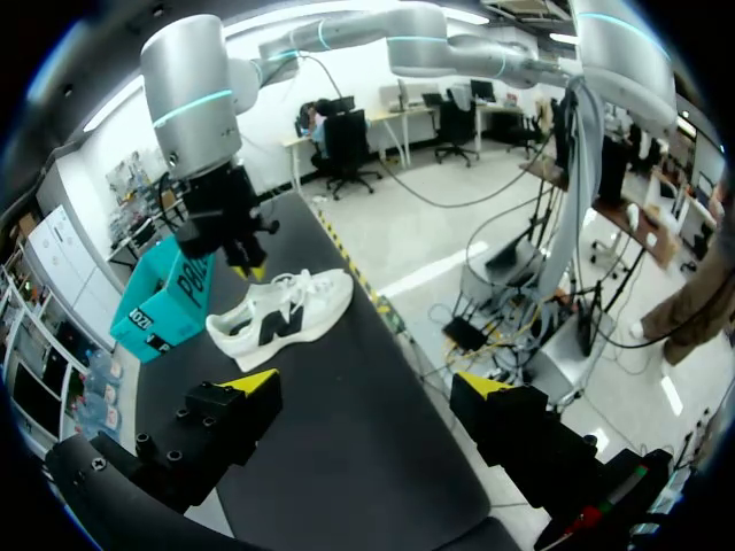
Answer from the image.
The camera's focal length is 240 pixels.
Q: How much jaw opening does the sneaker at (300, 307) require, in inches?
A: Somewhere near 4.5 inches.
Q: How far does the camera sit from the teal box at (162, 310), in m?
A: About 0.413 metres from the camera.
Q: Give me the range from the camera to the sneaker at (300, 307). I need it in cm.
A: The sneaker at (300, 307) sits about 42.0 centimetres away.
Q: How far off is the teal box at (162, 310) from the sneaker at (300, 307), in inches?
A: I'd say 14.2 inches.
